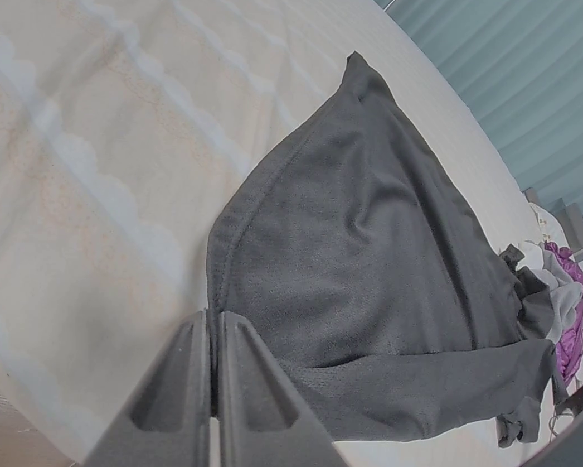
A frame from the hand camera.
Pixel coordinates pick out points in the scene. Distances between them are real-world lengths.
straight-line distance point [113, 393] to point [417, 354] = 7.7 inches
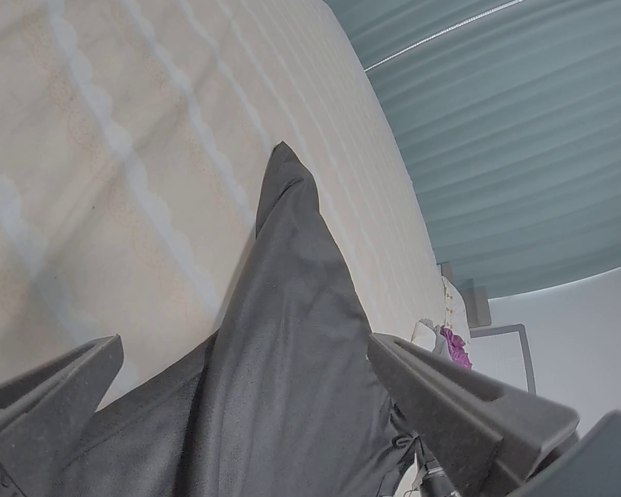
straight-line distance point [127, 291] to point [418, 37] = 63.4 inches
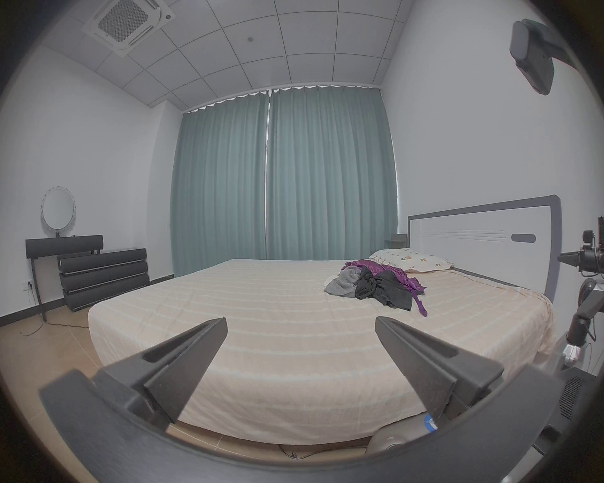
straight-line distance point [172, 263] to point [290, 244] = 78.3 inches
